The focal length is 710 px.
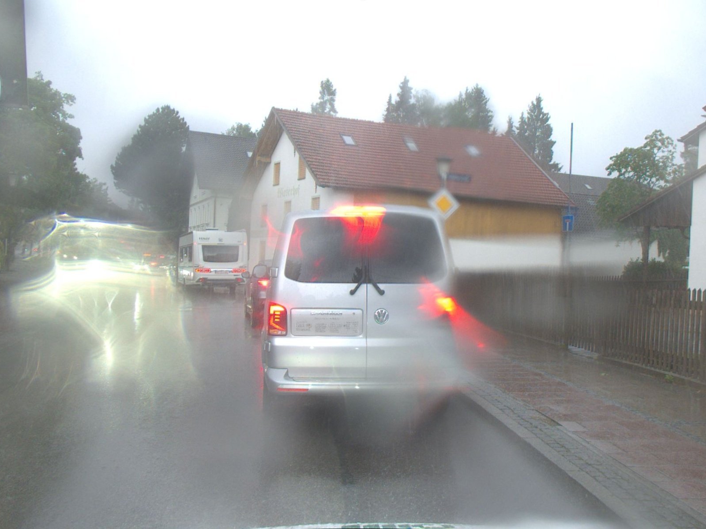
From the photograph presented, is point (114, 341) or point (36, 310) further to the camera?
point (36, 310)

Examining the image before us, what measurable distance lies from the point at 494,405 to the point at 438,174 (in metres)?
32.0

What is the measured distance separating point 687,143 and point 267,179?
78.3 ft

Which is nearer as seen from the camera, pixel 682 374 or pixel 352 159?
pixel 682 374

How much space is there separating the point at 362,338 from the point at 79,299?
19040 millimetres

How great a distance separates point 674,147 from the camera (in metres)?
30.1

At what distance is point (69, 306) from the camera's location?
20.2 metres

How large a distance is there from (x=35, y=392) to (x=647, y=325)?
7651 mm

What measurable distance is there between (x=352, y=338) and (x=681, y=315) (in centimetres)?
466

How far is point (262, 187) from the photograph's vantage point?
4424cm

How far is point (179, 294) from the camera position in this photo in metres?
29.0

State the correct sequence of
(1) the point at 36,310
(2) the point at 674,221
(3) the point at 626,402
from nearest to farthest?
(3) the point at 626,402 → (1) the point at 36,310 → (2) the point at 674,221

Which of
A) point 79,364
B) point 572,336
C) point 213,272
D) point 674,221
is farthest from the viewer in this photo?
point 213,272

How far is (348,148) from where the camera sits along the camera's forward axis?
38.2 metres

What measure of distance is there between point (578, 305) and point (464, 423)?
580cm

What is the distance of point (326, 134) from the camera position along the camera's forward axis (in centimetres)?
3913

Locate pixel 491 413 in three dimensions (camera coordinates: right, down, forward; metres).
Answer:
(1.23, 1.26, 6.32)

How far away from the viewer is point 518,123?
17.7 meters

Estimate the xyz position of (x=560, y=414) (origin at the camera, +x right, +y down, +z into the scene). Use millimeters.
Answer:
(1913, 1319, 6550)

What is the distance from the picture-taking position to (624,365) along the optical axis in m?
9.77

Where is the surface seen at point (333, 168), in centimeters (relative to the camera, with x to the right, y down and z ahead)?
(-96, -461, 3580)

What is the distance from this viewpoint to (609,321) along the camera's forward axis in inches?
411

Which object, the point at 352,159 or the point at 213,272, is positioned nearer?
the point at 213,272
